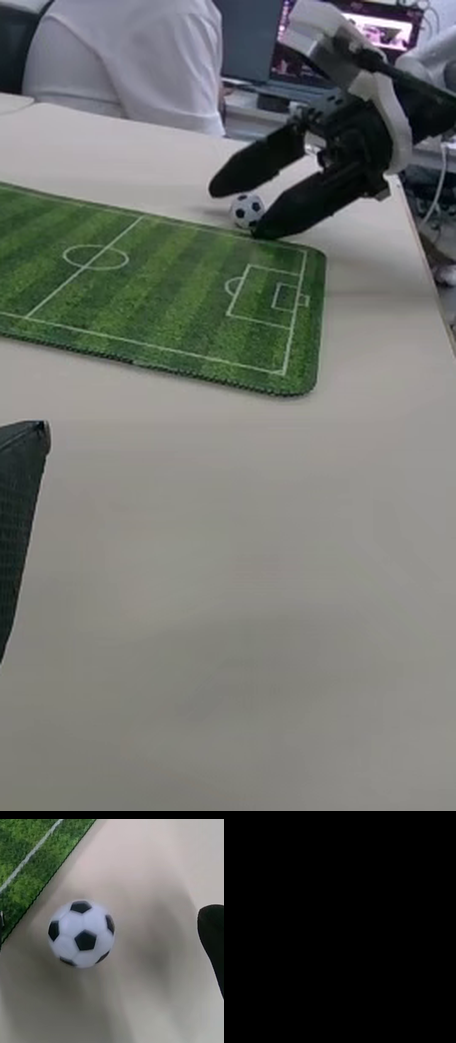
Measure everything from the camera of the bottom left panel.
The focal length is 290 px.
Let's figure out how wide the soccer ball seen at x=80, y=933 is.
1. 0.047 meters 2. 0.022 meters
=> 2.
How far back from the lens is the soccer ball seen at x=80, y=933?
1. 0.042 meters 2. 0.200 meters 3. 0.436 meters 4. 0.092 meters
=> 4.
